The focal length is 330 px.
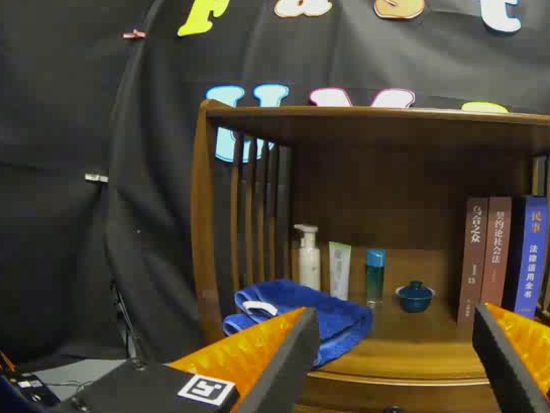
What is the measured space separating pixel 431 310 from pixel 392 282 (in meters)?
0.128

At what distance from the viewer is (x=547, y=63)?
2.665ft

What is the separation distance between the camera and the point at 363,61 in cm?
106.7

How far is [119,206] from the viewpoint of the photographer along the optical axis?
51.53 inches

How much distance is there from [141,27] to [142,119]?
1.824ft

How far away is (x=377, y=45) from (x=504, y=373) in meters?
1.259

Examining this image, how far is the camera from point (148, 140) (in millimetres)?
1299

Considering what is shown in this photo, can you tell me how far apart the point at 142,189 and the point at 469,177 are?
47.13 inches

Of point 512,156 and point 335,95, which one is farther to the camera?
point 335,95

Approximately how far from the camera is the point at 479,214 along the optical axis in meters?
0.453

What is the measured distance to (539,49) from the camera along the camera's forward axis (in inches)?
32.29

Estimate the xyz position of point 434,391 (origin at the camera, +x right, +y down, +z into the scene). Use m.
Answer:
(0.169, 0.278, 0.323)

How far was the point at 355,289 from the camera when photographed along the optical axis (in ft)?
2.294

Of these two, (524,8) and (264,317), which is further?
(524,8)

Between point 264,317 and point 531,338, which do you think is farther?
point 264,317

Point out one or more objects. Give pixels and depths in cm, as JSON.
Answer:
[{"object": "shut drawer", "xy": [392, 401], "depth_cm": 34.7}, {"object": "pump bottle", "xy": [308, 256], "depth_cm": 65.2}, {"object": "small lidded bowl", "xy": [413, 295], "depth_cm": 54.1}]

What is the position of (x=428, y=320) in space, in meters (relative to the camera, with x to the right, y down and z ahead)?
(0.254, 0.244, 0.517)

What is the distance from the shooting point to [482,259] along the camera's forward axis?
1.477ft
